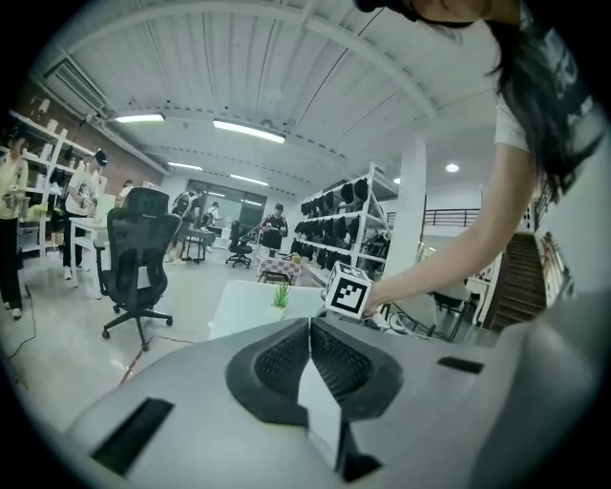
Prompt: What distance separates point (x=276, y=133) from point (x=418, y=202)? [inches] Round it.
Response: ~87 inches.

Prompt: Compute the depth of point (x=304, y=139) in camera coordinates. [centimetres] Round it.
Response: ~238 centimetres.

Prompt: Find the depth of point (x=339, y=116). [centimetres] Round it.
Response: ~168 centimetres.

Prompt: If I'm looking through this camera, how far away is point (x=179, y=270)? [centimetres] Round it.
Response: ~217 centimetres.

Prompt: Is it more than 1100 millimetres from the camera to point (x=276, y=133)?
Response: Yes.

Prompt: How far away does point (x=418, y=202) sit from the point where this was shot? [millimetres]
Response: ~1356 millimetres.

